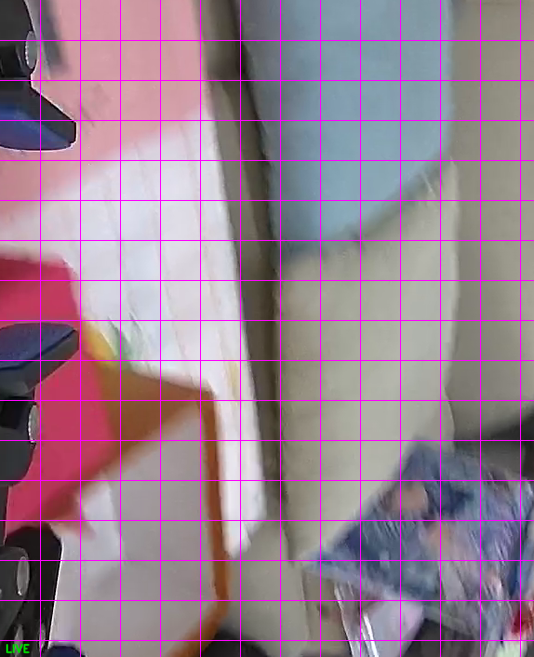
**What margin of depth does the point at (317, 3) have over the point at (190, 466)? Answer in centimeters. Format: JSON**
{"answer_cm": 8.8}

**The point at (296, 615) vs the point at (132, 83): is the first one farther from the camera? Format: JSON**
{"answer": true}

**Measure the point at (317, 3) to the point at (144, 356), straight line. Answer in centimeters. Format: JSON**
{"answer_cm": 36.5}

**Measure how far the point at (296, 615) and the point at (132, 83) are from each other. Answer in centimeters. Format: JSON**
{"answer_cm": 91.5}

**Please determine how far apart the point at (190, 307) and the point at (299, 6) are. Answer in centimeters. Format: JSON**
{"answer_cm": 30.1}

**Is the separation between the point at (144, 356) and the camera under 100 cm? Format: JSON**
{"answer": true}

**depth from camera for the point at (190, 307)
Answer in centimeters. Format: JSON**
{"answer_cm": 64.4}

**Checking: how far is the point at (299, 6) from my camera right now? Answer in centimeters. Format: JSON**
{"answer_cm": 59.7}

